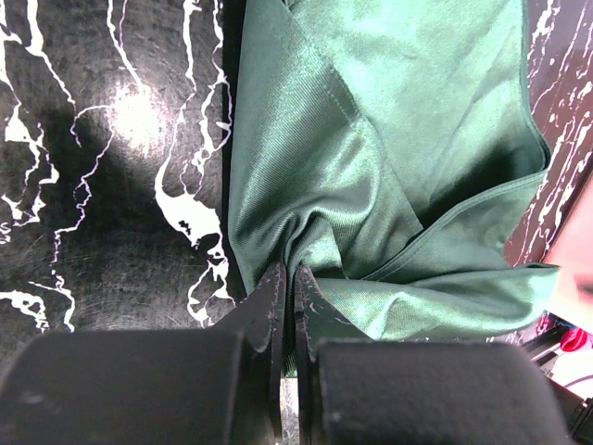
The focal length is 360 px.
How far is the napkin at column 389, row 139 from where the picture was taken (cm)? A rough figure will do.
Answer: 18 centimetres
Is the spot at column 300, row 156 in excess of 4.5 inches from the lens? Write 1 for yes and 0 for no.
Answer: 1
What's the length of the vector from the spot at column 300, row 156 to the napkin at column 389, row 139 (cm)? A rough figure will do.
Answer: 6 centimetres
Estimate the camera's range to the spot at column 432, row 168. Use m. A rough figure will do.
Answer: 0.21 metres
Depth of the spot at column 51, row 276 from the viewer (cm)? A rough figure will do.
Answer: 11 centimetres
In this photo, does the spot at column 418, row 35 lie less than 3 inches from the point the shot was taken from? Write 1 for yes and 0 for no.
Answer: 0
